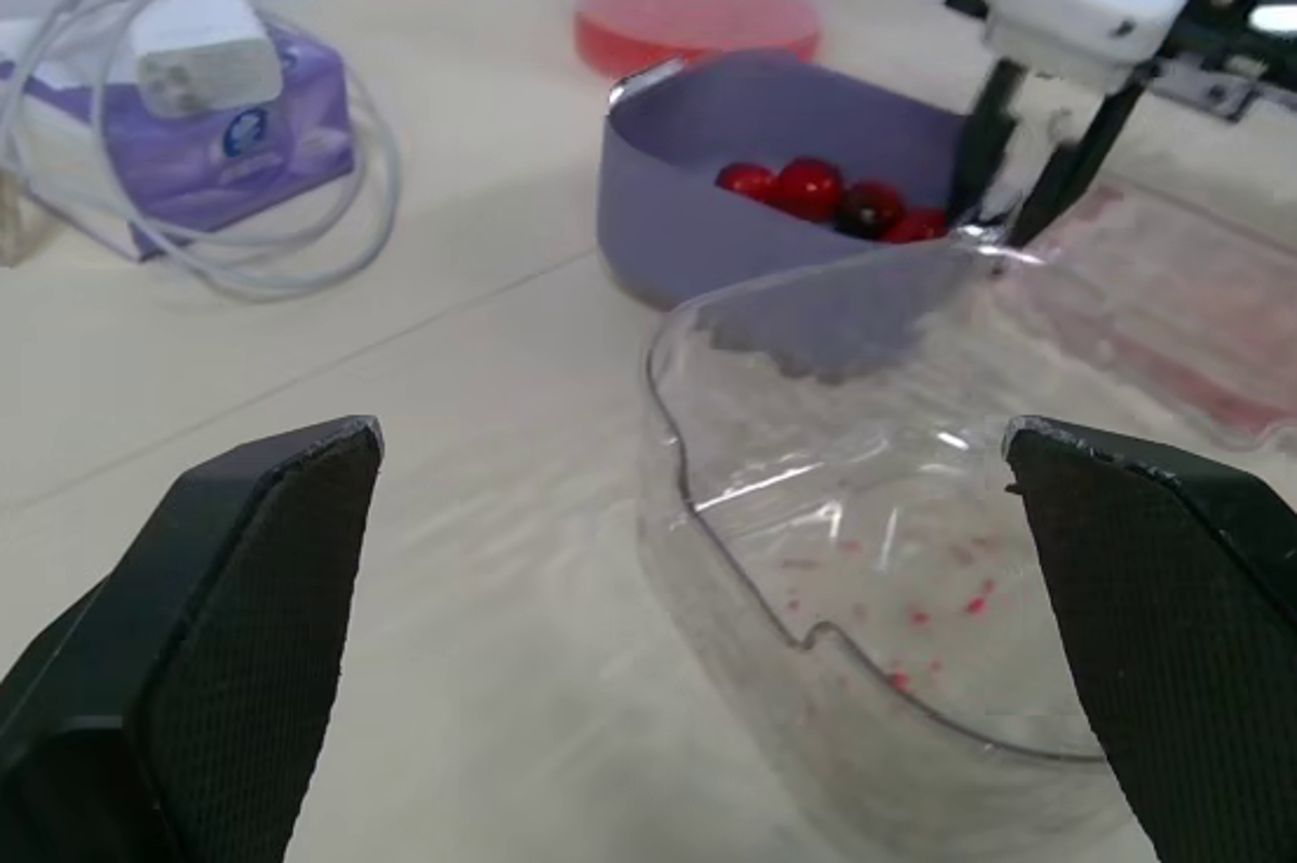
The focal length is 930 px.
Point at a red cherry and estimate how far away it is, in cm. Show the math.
Position in the image: (810, 184)
Opposite edges: (780, 174), (838, 203)
Size in the image = sqrt((838 - 780)^2 + (203 - 174)^2) = 65 px
Actual size ≈ 3.0 cm
Distance = focal length * actual size / size in the image = 930 * 3.0 / 65 = 42.9 cm
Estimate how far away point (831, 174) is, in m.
0.418
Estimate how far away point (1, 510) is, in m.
0.274
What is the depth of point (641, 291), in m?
0.380
